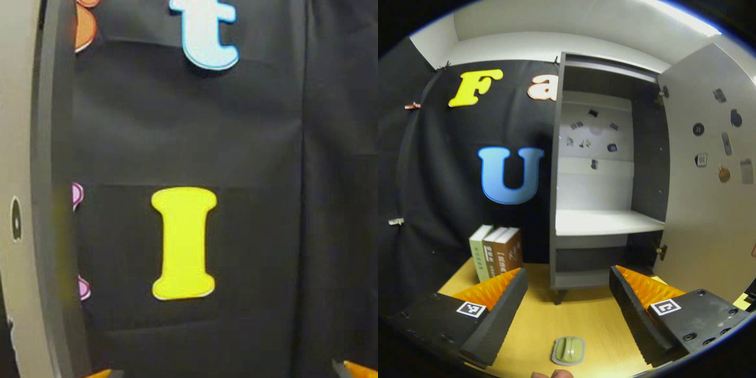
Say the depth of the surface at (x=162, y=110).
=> ~97.8 cm
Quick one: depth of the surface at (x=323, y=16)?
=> ~106.6 cm
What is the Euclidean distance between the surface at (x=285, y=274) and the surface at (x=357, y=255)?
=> ~22.7 cm
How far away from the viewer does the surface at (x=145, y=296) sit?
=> ~95.7 cm
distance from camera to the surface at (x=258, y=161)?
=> ~106.8 cm
